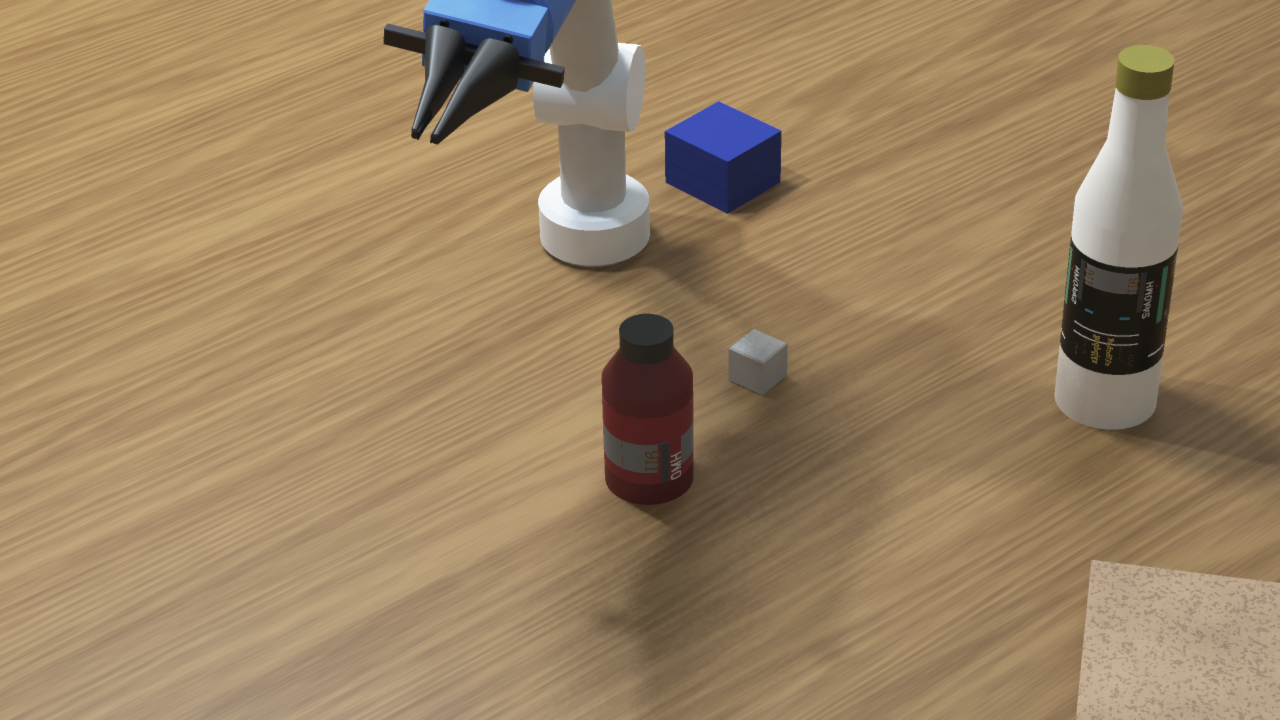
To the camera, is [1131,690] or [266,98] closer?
[1131,690]

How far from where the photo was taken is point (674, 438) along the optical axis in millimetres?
1362

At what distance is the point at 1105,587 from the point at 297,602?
0.433m

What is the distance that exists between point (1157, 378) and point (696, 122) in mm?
380

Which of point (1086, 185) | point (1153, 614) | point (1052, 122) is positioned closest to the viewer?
point (1153, 614)

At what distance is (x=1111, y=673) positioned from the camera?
124.0cm

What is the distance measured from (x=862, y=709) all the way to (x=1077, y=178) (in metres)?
0.534

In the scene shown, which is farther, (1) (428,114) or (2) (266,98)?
(2) (266,98)

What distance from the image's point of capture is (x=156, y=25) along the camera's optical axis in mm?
1847

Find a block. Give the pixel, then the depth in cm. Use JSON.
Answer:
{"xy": [758, 361], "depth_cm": 145.1}

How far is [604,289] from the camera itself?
5.107ft

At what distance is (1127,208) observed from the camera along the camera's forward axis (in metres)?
1.347

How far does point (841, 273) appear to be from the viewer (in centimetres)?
156.6

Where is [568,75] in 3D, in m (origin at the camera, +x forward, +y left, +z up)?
(1.497, 0.044, 0.174)

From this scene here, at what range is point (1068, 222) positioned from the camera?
1.609m

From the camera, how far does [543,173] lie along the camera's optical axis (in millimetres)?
1669

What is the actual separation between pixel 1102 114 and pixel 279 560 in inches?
27.58

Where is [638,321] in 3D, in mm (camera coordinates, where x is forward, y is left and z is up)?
(1349, 1, 21)
